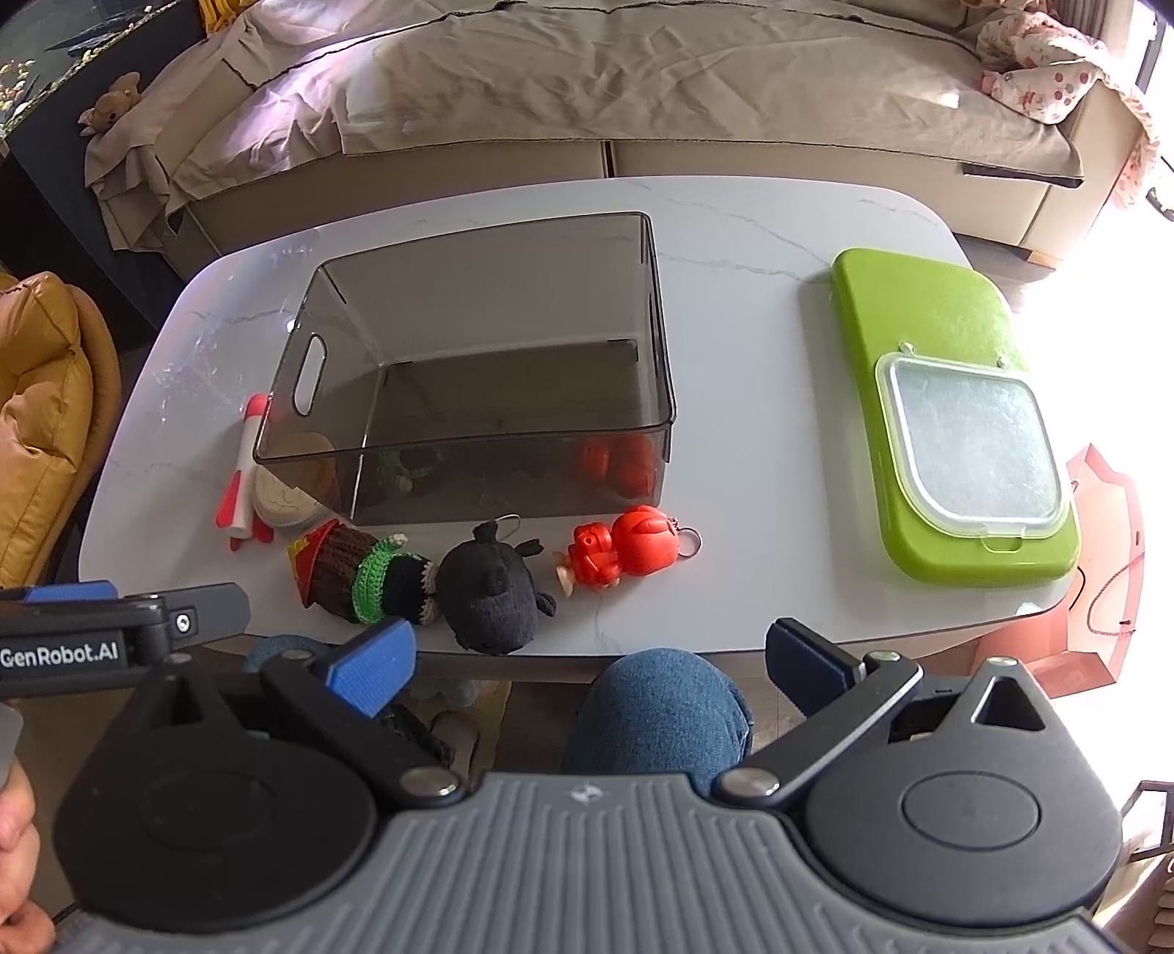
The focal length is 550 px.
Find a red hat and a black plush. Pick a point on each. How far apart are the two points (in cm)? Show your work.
Red hat: pixel (315, 548), depth ≈ 38.4 cm
Black plush: pixel (492, 595), depth ≈ 35.9 cm
Gap across the image ≈ 14.8 cm
Depth gap = 38.4 − 35.9 = 2.5 cm
Straight-line distance = √(gap across the image² + depth gap²) = √(14.8² + 2.5²) = 15.0 cm
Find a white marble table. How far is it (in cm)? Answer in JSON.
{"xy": [749, 309], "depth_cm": 51.5}
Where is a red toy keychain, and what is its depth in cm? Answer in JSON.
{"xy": [624, 551], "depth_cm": 38.4}
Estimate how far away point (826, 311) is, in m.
0.51
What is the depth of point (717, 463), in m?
0.45
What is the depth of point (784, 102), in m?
0.77
